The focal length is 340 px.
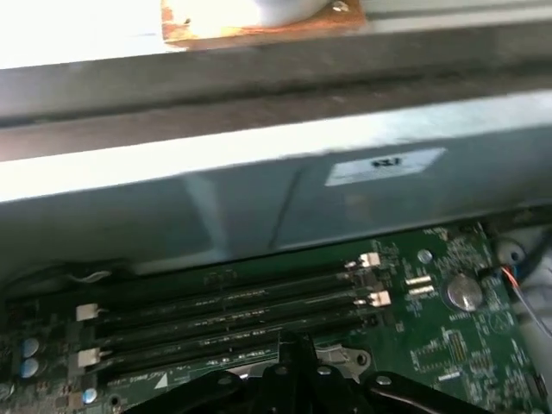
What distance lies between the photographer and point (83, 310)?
0.519 ft

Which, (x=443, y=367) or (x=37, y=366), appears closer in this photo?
(x=37, y=366)

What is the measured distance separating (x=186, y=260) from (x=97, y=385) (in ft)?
0.233

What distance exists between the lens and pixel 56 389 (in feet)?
0.540

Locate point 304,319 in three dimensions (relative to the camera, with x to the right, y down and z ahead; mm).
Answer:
(15, 58, 182)

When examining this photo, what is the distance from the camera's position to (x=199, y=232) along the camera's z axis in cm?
13.4

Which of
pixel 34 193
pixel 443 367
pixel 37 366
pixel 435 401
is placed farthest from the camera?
pixel 443 367

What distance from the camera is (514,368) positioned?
7.37 inches

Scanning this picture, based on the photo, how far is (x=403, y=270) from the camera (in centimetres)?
19.8

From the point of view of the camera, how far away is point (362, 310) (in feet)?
0.602

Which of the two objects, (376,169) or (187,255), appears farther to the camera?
(187,255)

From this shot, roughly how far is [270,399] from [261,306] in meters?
0.091

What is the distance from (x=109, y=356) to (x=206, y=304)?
0.169 ft

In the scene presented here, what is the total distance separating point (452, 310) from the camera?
0.634 feet

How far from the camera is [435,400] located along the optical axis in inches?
3.71

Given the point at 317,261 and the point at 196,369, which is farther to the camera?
the point at 317,261

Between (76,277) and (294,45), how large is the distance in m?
0.151

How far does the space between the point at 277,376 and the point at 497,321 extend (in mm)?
156

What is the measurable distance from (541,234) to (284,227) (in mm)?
197

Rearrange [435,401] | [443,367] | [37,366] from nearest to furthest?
[435,401] < [37,366] < [443,367]

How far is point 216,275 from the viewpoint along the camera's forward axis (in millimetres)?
187

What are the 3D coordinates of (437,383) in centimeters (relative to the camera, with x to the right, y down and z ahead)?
(8.7, 9.3, 18.1)

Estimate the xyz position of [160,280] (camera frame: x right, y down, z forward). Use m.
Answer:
(-0.062, 0.038, 0.184)
